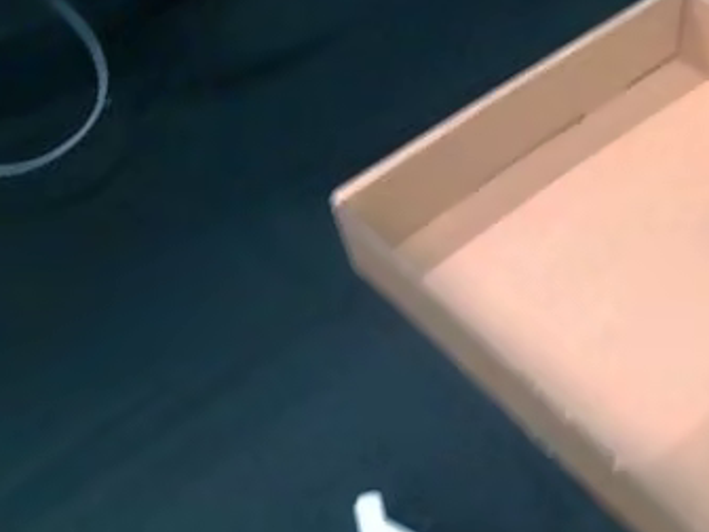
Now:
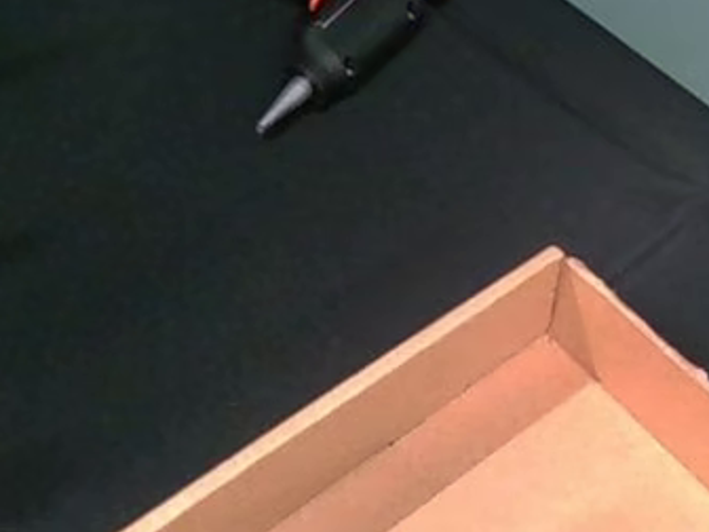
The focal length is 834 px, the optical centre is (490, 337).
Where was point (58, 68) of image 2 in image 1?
out of view
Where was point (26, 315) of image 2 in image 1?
[339, 75]
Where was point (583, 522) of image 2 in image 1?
out of view
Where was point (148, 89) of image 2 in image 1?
out of view
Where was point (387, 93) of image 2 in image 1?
out of view
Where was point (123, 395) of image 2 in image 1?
[409, 109]
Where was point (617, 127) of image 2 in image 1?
out of view
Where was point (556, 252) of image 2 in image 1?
out of view
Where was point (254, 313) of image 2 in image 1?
[481, 64]
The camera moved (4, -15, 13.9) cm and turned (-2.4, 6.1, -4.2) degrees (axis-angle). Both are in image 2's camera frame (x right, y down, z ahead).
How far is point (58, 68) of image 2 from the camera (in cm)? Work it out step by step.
Same point in image 1: out of view, so can't triangulate
Estimated depth ≈ 32.5 cm
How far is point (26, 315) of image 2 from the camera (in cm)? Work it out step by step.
Same point in image 1: (339, 75)
Lens distortion: small
With the camera's turn undone = (339, 75) rotated by (2.4, -6.1, 4.2) degrees = (264, 15)
Parallax in y = 15 - 315 = -300 px
Pixels from centre = 15 - 337 = -322 px
Depth = (focal length * move down - pixels from centre * move ahead) / parallax = (834 * (-15) - (-322) * 13.9) / (-300) = (-12510 - (-4475.8)) / (-300) = -8034.2 / (-300) = 26.8 cm
